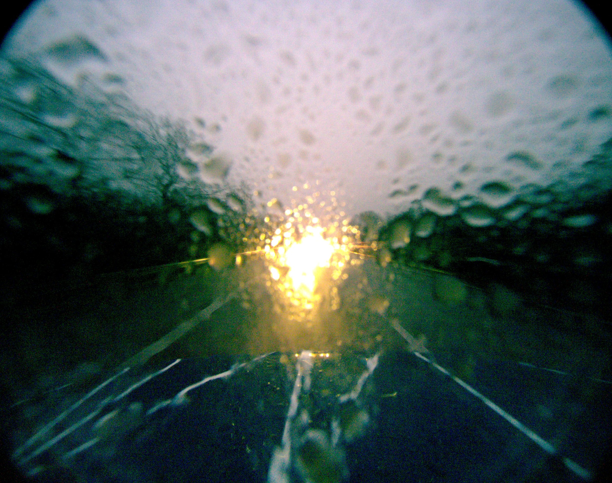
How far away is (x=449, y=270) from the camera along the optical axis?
9751mm

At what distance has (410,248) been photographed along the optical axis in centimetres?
1631

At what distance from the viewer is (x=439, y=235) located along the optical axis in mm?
58671

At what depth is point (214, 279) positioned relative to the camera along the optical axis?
1033 centimetres

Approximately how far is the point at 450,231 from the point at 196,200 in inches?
2405

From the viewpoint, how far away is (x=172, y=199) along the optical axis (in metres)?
39.6

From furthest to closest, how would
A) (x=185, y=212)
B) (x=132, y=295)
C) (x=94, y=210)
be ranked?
(x=185, y=212), (x=94, y=210), (x=132, y=295)

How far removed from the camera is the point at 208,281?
10219 millimetres

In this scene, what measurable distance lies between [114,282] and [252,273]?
19.6 ft

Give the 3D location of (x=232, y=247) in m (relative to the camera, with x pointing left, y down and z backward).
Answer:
(9.98, 0.47, -28.73)

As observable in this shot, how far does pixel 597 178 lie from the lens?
35.1 meters

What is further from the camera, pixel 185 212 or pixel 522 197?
pixel 522 197

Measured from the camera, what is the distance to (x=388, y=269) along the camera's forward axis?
1185cm

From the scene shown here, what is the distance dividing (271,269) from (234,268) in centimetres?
317

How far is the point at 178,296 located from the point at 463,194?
72.9 m

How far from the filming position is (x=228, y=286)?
8.83m

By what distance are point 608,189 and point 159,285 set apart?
61.1m

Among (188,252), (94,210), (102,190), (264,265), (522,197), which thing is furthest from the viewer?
(522,197)

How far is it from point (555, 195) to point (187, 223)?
69407mm

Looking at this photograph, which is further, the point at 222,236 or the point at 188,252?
the point at 222,236

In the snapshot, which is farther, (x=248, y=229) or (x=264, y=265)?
(x=248, y=229)

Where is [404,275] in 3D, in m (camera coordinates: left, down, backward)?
(-4.51, 1.44, -9.96)

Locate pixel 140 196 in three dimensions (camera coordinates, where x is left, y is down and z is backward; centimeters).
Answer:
(2028, -575, -2614)
